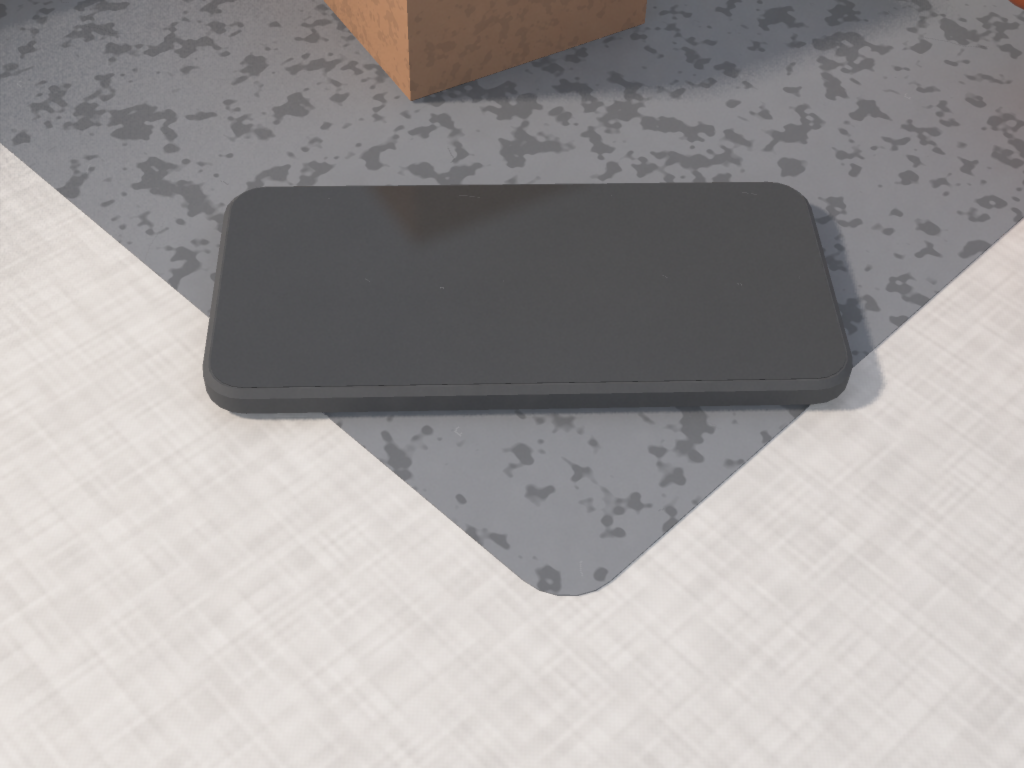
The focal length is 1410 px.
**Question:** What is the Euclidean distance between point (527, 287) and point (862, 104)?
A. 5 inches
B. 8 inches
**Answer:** A

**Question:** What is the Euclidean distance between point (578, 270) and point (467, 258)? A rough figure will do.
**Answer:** 1 inch

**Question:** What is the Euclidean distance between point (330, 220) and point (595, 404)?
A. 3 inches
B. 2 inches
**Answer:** A

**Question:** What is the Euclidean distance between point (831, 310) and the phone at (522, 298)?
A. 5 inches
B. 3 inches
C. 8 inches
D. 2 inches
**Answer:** B

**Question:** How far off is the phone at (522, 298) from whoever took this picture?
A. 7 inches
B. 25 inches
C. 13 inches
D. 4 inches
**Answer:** C

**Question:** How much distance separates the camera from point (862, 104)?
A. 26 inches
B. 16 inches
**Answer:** B

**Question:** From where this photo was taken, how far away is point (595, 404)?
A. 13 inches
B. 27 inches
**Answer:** A

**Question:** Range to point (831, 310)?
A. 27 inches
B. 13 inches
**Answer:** B

